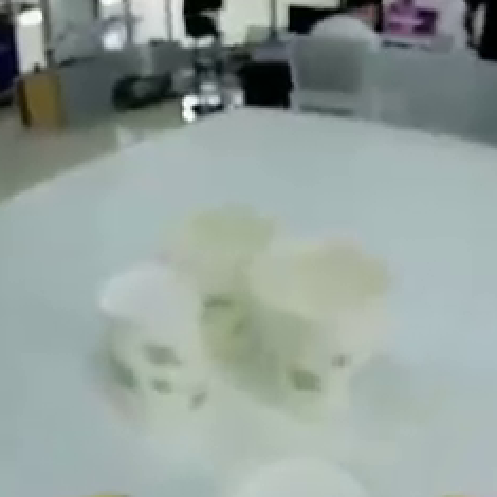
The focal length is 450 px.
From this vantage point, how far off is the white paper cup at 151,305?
8.5 in
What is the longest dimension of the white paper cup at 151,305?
3.4 in
